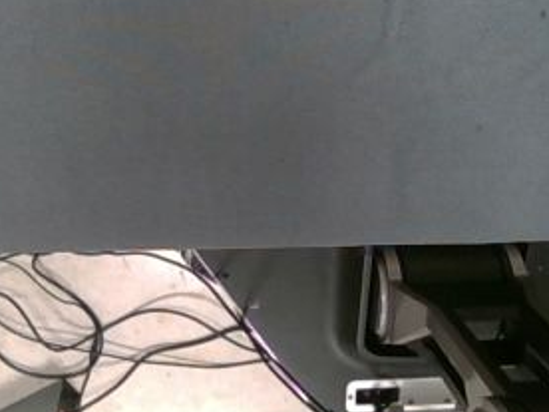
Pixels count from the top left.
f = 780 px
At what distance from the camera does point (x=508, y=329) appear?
Judging by eye, point (x=508, y=329) is 83.7 cm from the camera.
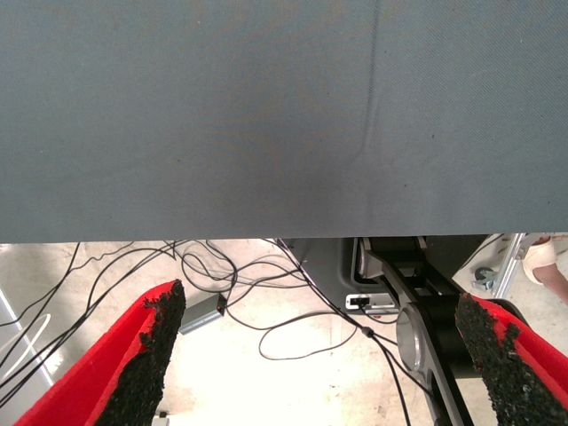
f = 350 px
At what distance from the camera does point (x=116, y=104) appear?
Judging by eye, point (x=116, y=104) is 21.2 cm from the camera.
